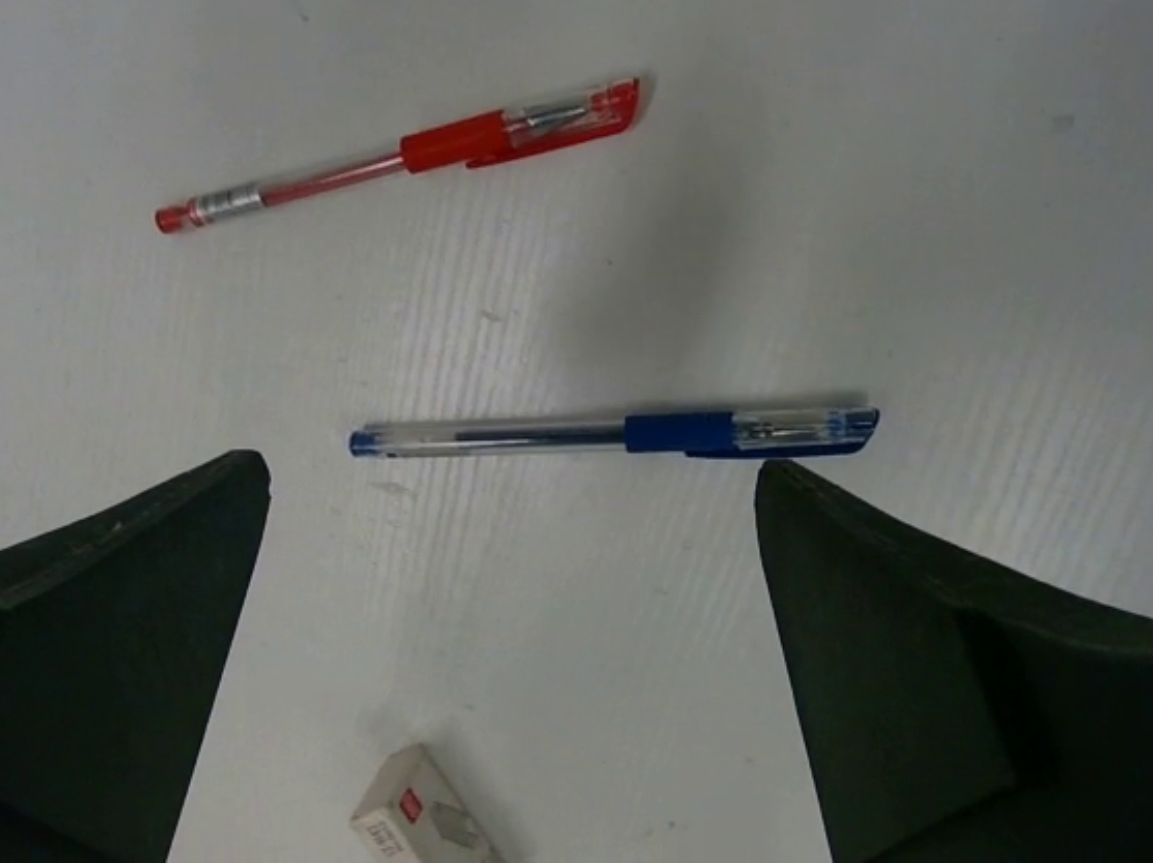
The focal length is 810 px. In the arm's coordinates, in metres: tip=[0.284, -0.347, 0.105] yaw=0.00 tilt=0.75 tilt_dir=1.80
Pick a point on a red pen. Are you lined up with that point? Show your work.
Red pen: pixel (402, 150)
Going straight down, the gripper lands at: (578, 396)
Offset right in the picture ≈ -0.047 m
Offset up in the picture ≈ 0.068 m
Picture right, in the arm's axes = (cos(yaw), sin(yaw)) = (cos(0.00), sin(0.00)) = (1.000, 0.000)
Picture up, in the arm's axes = (-sin(yaw), cos(yaw)) = (0.000, 1.000)
Move = offset right · picture right + offset up · picture up = -0.047 · (1.000, 0.000) + 0.068 · (0.000, 1.000) = (-0.047, 0.068) m
Goal = tip + move = (0.284, -0.347) + (-0.047, 0.068) = (0.237, -0.279) m
Length of the move = √((-0.047)² + 0.068²) = 0.083 m
Lined up (within 0.02 m)? 0.083 ≥ 0.02, so no
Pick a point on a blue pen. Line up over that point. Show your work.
Blue pen: pixel (617, 435)
Going straight down, the gripper lands at: (578, 396)
Offset right in the picture ≈ 0.011 m
Offset up in the picture ≈ -0.010 m
Picture right, in the arm's axes = (cos(yaw), sin(yaw)) = (cos(0.00), sin(0.00)) = (1.000, 0.000)
Picture up, in the arm's axes = (-sin(yaw), cos(yaw)) = (0.000, 1.000)
Move = offset right · picture right + offset up · picture up = 0.011 · (1.000, 0.000) + (-0.010) · (0.000, 1.000) = (0.011, -0.010) m
Goal = tip + move = (0.284, -0.347) + (0.011, -0.010) = (0.295, -0.357) m
Length of the move = √(0.011² + (-0.010)²) = 0.015 m
Lined up already (within 0.02 m)? 0.015 < 0.02, so yes
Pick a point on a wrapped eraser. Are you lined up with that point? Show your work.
Wrapped eraser: pixel (417, 832)
Going straight down, the gripper lands at: (578, 396)
Offset right in the picture ≈ -0.047 m
Offset up in the picture ≈ -0.135 m
Picture right, in the arm's axes = (cos(yaw), sin(yaw)) = (cos(0.00), sin(0.00)) = (1.000, 0.000)
Picture up, in the arm's axes = (-sin(yaw), cos(yaw)) = (0.000, 1.000)
Move = offset right · picture right + offset up · picture up = -0.047 · (1.000, 0.000) + (-0.135) · (0.000, 1.000) = (-0.047, -0.135) m
Goal = tip + move = (0.284, -0.347) + (-0.047, -0.135) = (0.237, -0.482) m
Length of the move = √((-0.047)² + (-0.135)²) = 0.143 m
Lined up (within 0.02 m)? 0.143 ≥ 0.02, so no
